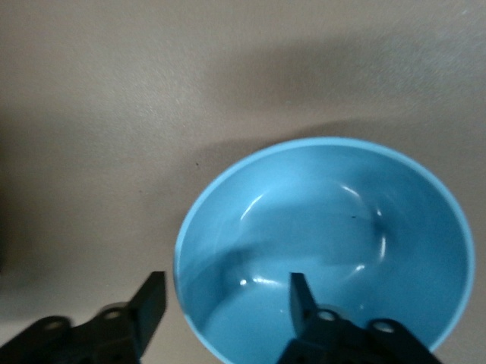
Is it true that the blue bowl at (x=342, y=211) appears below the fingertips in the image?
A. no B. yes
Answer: A.
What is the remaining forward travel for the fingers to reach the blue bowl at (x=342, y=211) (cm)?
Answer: 1.1 cm
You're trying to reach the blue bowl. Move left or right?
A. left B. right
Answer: B.
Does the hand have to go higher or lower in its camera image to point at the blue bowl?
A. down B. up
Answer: B.
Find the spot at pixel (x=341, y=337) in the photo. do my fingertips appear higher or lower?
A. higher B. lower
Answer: A.
